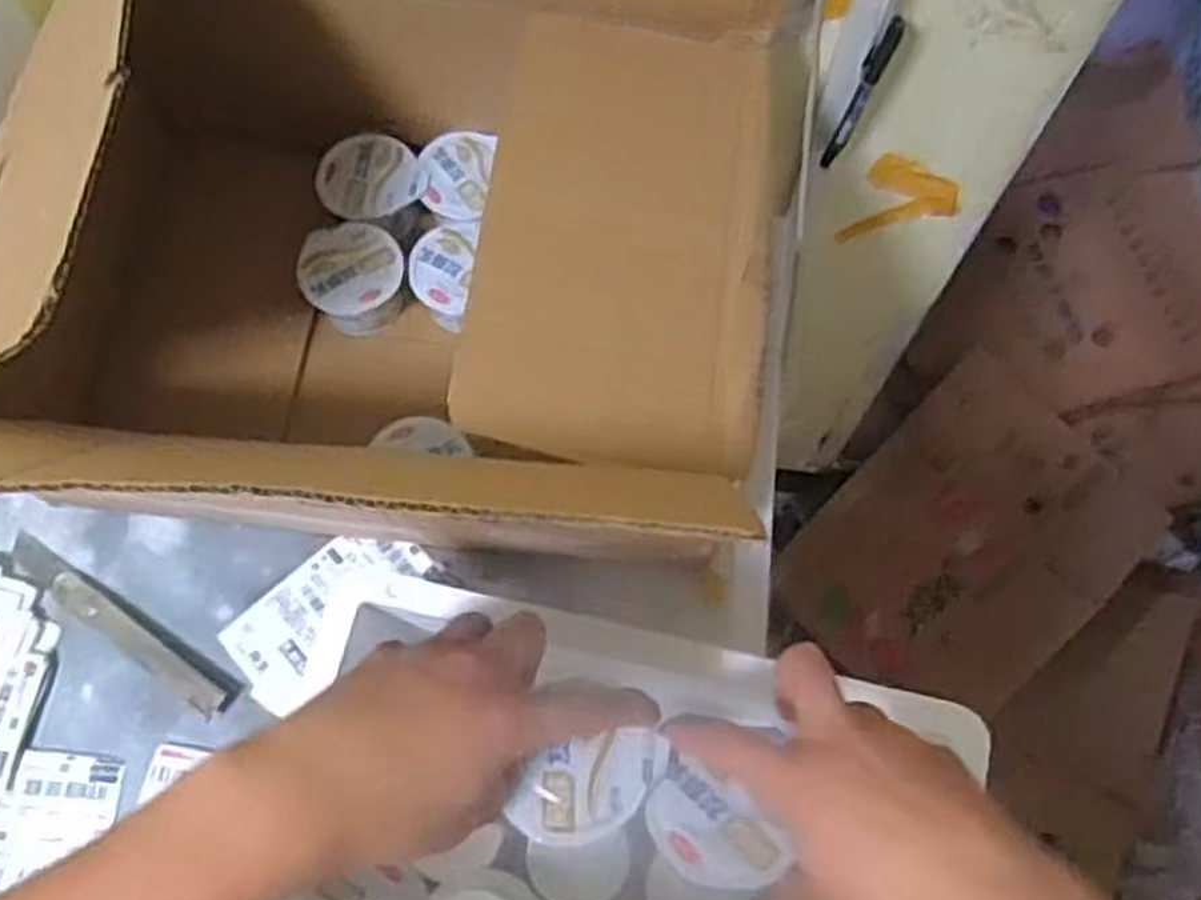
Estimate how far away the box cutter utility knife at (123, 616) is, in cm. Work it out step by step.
Edge pixels: (9, 551), (233, 703)
Actual size parallel to the image plane ≈ 16.9 cm
Apparent size = √((233 − 9)² + (703 − 551)²) = 271 px
Focal length ≈ 1030 px
Depth = focal length × actual size / apparent size = 1030 × 16.9 / 271 = 64.2 cm
